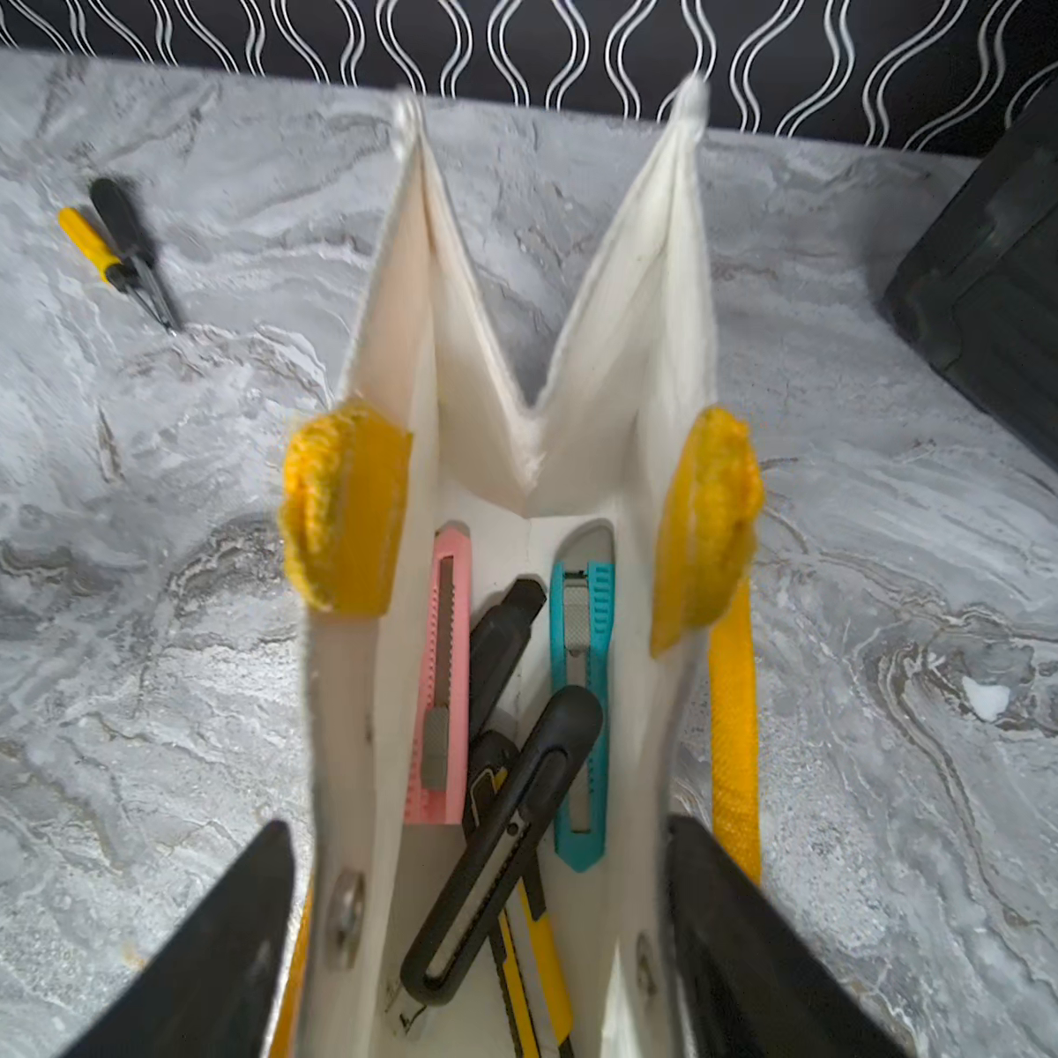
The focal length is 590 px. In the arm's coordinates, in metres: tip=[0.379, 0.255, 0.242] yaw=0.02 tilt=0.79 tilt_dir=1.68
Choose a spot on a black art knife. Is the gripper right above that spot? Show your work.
Black art knife: pixel (536, 787)
Where the gripper would land: (526, 777)
Gap right in the picture ≈ 0.004 m
Gap up in the picture ≈ -0.004 m
Picture right, in the arm's axes = (cos(yaw), sin(yaw)) = (cos(0.02), sin(0.02)) = (1.000, 0.020)
Picture up, in the arm's axes = (-sin(yaw), cos(yaw)) = (-0.020, 1.000)
Move = gap right × picture right + gap up × picture up = 0.004 × (1.000, 0.020) + (-0.004) × (-0.020, 1.000) = (0.004, -0.004) m
Target = tip + move = (0.379, 0.255) + (0.004, -0.004) = (0.383, 0.251) m
Distance to move = √(0.004² + (-0.004)²) = 0.006 m
Lined up (within 0.02 m)? 0.006 < 0.02, so yes
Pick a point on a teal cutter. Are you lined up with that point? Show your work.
Teal cutter: pixel (599, 622)
Where the gripper would land: (526, 777)
Gap right in the picture ≈ 0.037 m
Gap up in the picture ≈ 0.069 m
Picture right, in the arm's axes = (cos(yaw), sin(yaw)) = (cos(0.02), sin(0.02)) = (1.000, 0.020)
Picture up, in the arm's axes = (-sin(yaw), cos(yaw)) = (-0.020, 1.000)
Move = gap right × picture right + gap up × picture up = 0.037 × (1.000, 0.020) + 0.069 × (-0.020, 1.000) = (0.036, 0.070) m
Target = tip + move = (0.379, 0.255) + (0.036, 0.070) = (0.415, 0.325) m
Distance to move = √(0.036² + 0.070²) = 0.079 m
Lined up (within 0.02 m)? 0.079 ≥ 0.02, so no
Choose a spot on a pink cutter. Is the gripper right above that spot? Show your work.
Pink cutter: pixel (443, 677)
Where the gripper would land: (526, 777)
Gap right in the picture ≈ -0.039 m
Gap up in the picture ≈ 0.042 m
Picture right, in the arm's axes = (cos(yaw), sin(yaw)) = (cos(0.02), sin(0.02)) = (1.000, 0.020)
Picture up, in the arm's axes = (-sin(yaw), cos(yaw)) = (-0.020, 1.000)
Move = gap right × picture right + gap up × picture up = -0.039 × (1.000, 0.020) + 0.042 × (-0.020, 1.000) = (-0.040, 0.041) m
Target = tip + move = (0.379, 0.255) + (-0.040, 0.041) = (0.339, 0.296) m
Distance to move = √((-0.040)² + 0.041²) = 0.057 m
Lined up (within 0.02 m)? 0.057 ≥ 0.02, so no
